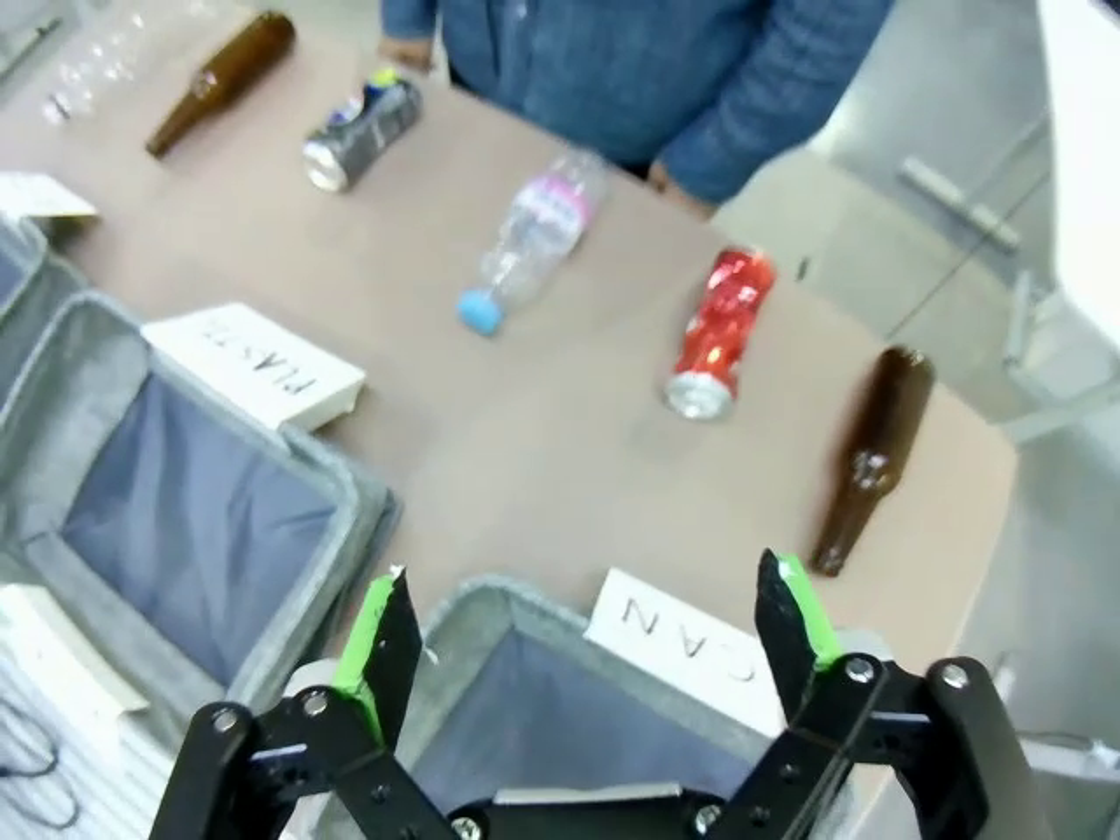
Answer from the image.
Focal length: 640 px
Operator: How far is the dark can at <361, 132> from where the picture was taken? Roughly is fine.
Robot: ~47cm
Operator: Which sits further from the lens, the CAN basket at <483, 595> or the brown bottle at <867, 454>?
Robot: the brown bottle
Operator: Looking at this photo, what's the depth of the crushed red can at <711, 335>? Roughly is fine.
Robot: ~45cm
Operator: 10cm of clearance, enough for the crushed red can at <711, 335>?
Robot: yep
Operator: Can you measure the crushed red can at <711, 335> to the dark can at <361, 132>? Roughly is fine.
Robot: ~33cm
